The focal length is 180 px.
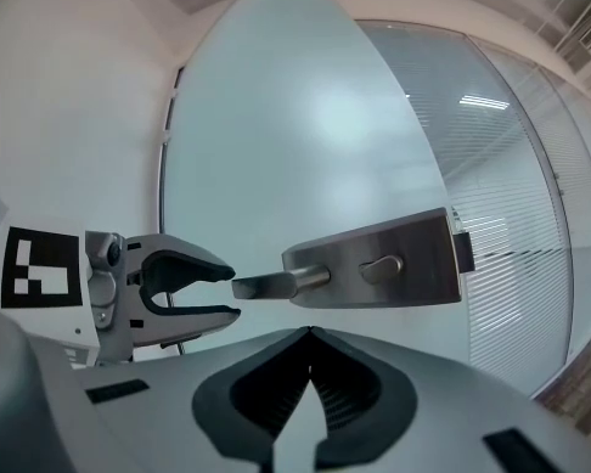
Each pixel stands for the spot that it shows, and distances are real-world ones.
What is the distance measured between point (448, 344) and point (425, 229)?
662 millimetres

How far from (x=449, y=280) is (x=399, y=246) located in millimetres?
44

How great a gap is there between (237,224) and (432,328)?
2.448 feet

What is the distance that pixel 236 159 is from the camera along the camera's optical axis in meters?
0.662

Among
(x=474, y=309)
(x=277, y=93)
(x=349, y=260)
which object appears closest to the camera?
(x=349, y=260)

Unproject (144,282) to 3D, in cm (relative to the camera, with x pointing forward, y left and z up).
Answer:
(13.5, 13.2, -4.0)

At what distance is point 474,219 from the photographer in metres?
0.483

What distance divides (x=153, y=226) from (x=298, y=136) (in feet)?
2.294

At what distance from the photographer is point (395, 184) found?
548 millimetres

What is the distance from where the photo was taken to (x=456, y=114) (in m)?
0.528

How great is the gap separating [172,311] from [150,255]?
5.7 centimetres

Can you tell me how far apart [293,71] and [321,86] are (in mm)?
182

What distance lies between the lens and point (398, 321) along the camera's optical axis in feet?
1.618

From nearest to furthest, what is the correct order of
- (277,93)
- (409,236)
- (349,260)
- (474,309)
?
(409,236), (349,260), (474,309), (277,93)

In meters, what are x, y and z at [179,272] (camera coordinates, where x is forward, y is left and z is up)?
(0.182, 0.126, -0.039)

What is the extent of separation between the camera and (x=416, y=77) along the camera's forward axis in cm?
57.5

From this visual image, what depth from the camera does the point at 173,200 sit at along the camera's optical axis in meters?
0.692

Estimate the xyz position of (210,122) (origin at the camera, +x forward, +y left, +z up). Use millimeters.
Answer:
(712, 385, 506)

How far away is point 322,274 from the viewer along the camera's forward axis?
164 mm

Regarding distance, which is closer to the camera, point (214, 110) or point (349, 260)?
point (349, 260)

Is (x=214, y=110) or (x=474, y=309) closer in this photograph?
(x=474, y=309)

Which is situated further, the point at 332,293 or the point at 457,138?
the point at 457,138

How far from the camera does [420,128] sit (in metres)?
0.552
